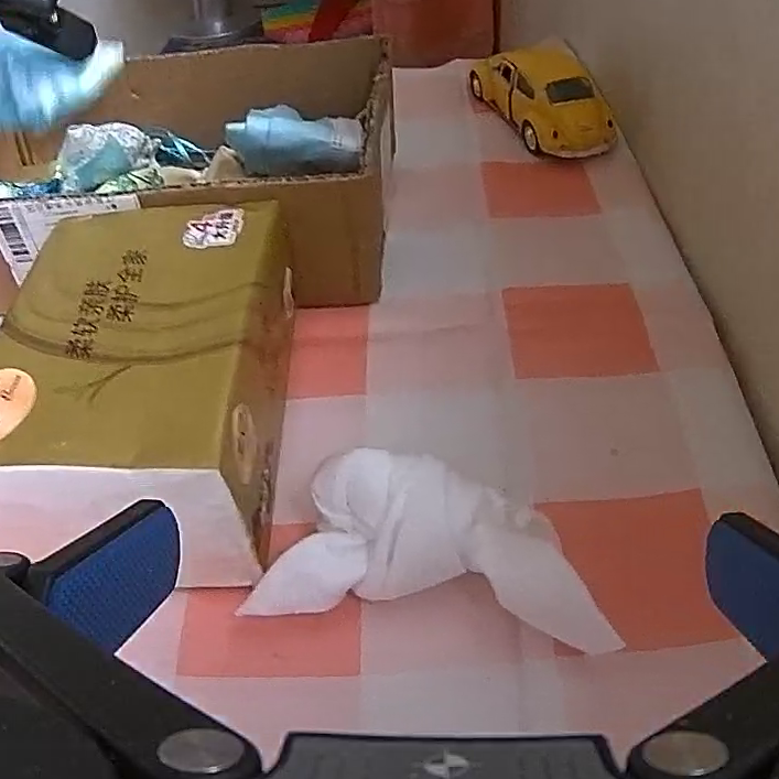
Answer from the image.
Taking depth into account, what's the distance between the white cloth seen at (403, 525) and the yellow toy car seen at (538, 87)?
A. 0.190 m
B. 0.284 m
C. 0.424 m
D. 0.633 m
B. 0.284 m
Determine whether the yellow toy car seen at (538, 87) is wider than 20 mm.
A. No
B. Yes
B. Yes
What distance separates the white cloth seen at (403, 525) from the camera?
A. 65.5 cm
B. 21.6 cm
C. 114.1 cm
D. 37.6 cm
B. 21.6 cm
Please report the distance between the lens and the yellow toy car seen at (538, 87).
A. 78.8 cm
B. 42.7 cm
B. 42.7 cm
